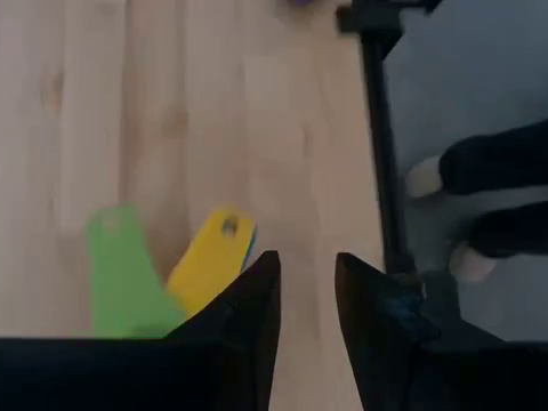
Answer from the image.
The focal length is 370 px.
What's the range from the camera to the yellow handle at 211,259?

about 21.6 centimetres

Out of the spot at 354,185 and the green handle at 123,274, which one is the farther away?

the spot at 354,185

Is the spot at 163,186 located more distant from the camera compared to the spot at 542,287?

nope

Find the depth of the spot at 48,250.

about 26.0 centimetres

